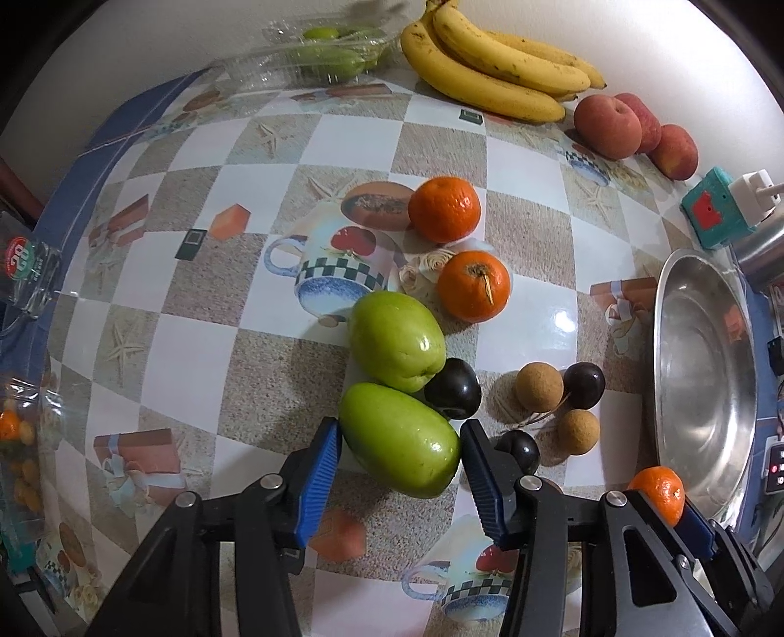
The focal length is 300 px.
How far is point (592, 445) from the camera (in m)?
0.133
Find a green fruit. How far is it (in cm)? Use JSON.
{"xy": [404, 443], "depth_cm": 10.3}
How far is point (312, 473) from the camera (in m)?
0.083
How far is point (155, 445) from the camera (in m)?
0.135
